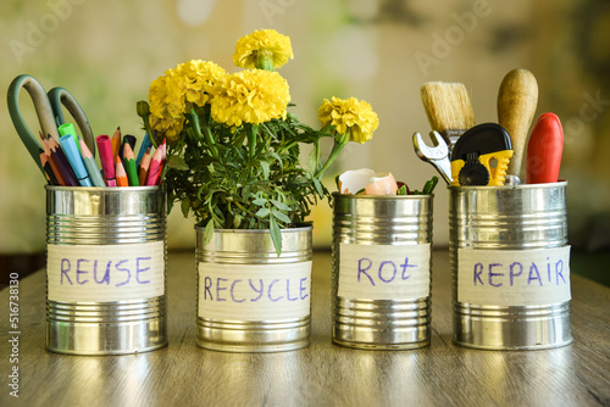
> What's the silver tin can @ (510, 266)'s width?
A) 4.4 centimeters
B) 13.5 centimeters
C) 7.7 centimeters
C)
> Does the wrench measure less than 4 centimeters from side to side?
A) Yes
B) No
A)
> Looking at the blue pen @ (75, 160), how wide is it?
0.8 centimeters
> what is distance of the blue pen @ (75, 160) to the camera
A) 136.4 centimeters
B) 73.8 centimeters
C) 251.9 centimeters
B)
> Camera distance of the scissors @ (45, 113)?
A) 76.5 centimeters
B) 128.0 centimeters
A)
